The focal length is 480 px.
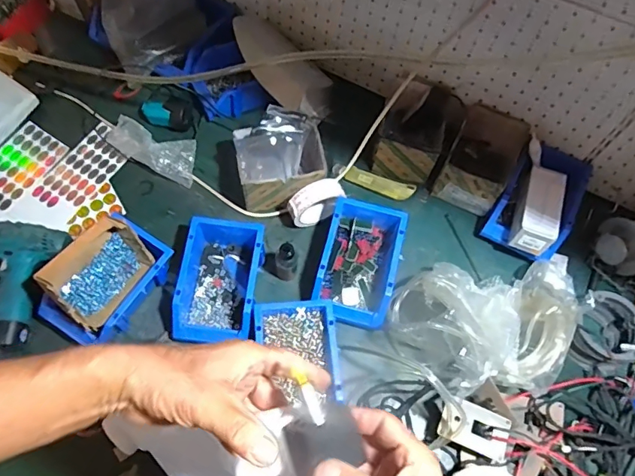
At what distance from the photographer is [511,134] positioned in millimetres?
823

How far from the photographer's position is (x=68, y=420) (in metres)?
0.323

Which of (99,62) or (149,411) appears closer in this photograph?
(149,411)

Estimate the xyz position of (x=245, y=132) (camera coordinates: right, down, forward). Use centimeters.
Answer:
(-12.0, -17.4, 78.5)

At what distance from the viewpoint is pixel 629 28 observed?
61.0cm

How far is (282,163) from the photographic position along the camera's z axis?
0.782 metres

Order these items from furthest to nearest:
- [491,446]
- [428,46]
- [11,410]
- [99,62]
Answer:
[99,62]
[428,46]
[491,446]
[11,410]

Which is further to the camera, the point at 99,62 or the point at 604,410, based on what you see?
the point at 99,62

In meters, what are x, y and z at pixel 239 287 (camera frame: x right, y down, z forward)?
(-0.126, 0.081, 0.763)

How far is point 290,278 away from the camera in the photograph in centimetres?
77.2

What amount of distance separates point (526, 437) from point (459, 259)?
0.934ft

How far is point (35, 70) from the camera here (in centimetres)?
91.4

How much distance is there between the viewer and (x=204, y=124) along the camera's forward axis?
0.871 metres

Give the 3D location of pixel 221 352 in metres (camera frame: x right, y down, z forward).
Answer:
(-0.074, 0.088, 0.363)

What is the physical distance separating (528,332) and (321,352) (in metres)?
0.301

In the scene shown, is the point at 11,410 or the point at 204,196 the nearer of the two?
the point at 11,410

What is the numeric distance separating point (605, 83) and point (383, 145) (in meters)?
0.321

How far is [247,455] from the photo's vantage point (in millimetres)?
315

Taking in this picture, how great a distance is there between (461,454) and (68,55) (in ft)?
3.261

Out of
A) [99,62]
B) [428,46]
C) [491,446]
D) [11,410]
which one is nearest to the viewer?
[11,410]

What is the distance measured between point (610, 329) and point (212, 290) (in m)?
0.625

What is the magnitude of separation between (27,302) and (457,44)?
76.4 centimetres

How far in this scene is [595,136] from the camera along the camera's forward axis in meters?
0.765
